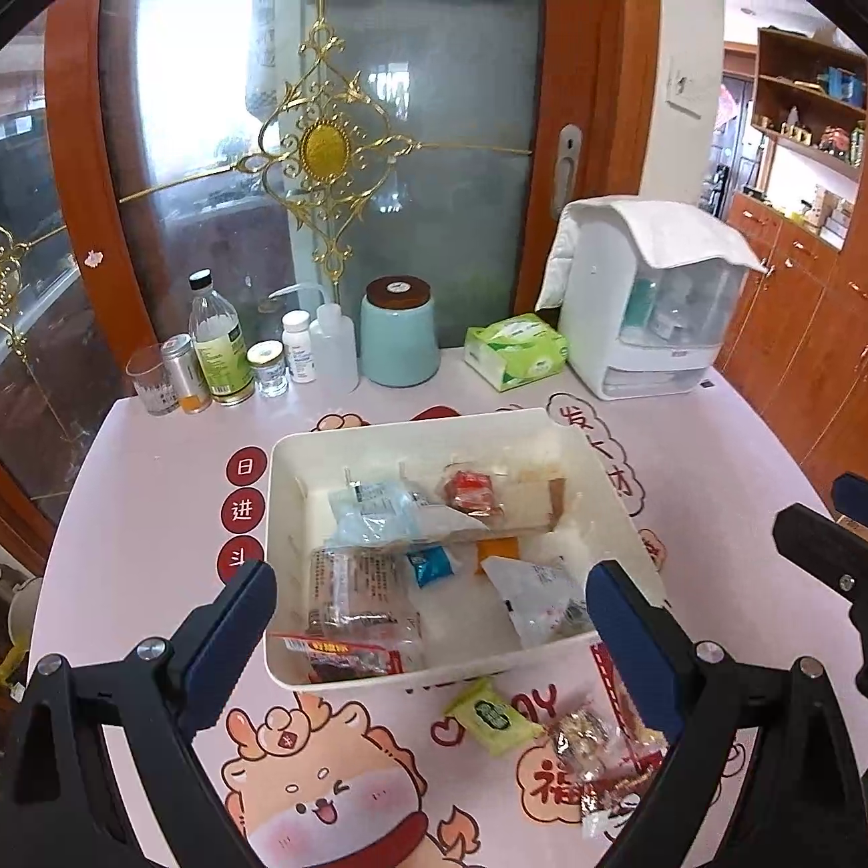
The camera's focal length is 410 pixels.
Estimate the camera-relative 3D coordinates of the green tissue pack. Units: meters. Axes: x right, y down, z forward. 0.132, -0.143, 0.556
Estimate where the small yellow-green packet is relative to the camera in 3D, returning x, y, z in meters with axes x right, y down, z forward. 0.054, 0.212, 0.271
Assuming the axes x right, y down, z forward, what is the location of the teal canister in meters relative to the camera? -0.034, -0.137, 0.542
